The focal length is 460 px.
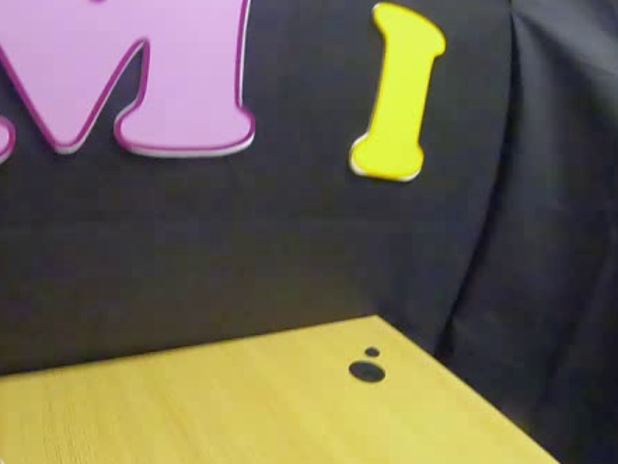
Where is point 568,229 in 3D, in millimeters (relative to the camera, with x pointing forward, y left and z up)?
(765, -500, 44)

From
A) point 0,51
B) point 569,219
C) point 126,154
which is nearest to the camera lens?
point 0,51

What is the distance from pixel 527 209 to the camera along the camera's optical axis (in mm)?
772

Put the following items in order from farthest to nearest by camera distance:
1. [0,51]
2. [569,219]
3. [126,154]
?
1. [569,219]
2. [126,154]
3. [0,51]

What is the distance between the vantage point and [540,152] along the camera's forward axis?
2.486 feet

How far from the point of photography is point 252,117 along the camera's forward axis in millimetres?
458

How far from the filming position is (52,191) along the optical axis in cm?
35.9

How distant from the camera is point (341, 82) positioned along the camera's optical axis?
0.51m

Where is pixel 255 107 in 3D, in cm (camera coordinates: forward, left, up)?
(45.7, 4.7, 14.9)

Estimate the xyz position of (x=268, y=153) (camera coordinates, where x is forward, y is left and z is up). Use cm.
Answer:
(48.4, 4.0, 9.7)

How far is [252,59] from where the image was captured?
1.435 feet

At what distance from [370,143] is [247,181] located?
0.18 m

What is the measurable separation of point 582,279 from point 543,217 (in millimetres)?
156

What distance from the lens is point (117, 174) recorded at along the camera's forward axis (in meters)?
0.39

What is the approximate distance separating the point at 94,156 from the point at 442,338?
71.4cm

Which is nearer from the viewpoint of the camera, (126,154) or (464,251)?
(126,154)

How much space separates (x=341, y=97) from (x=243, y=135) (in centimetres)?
14.1

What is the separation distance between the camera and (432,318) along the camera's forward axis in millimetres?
786

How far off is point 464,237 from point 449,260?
54mm

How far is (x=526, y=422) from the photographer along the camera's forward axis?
2.707 feet

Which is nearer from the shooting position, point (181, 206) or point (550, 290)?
point (181, 206)

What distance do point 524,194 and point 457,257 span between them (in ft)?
0.65
